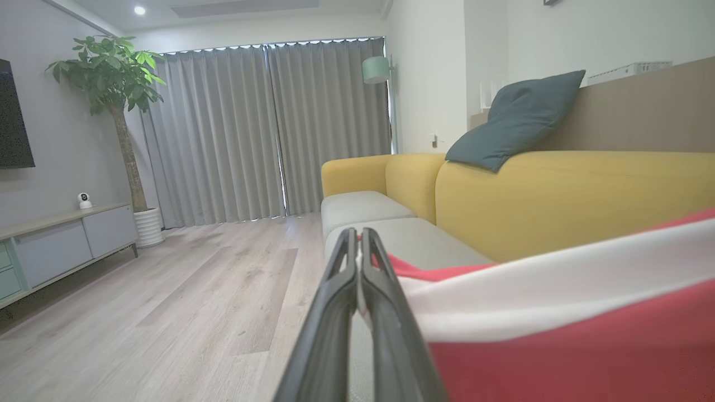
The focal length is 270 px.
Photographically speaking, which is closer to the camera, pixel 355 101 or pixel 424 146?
pixel 424 146

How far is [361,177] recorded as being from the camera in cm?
264.7

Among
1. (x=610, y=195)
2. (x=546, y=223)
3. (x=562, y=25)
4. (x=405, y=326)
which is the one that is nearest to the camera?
(x=405, y=326)

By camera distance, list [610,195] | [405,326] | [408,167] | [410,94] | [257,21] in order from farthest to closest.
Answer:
[257,21] → [410,94] → [408,167] → [610,195] → [405,326]

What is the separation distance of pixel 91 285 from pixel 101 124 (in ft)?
5.313

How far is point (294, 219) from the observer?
3.304 meters

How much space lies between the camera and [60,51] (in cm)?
210.5

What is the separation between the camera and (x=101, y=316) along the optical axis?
1.410 m

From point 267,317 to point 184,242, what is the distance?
1958 millimetres

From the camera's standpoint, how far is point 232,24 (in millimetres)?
3056

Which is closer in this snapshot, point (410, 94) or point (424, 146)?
point (424, 146)

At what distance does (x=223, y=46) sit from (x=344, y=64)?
4.653ft

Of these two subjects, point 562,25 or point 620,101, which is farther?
point 562,25

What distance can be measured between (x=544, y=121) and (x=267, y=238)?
2.336m

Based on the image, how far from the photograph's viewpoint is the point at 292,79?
128.25 inches

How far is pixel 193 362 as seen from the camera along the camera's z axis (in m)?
1.029

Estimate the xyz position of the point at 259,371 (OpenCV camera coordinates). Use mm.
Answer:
(-349, 565, 964)

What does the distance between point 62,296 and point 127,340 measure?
1005 millimetres

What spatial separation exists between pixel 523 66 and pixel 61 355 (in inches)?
105.49

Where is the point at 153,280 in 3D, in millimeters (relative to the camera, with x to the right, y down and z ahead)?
(-1410, 463, 1858)

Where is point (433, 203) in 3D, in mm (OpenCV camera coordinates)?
(430, -56, 1544)

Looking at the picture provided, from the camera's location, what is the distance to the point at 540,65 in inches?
54.19

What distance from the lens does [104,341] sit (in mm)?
1190
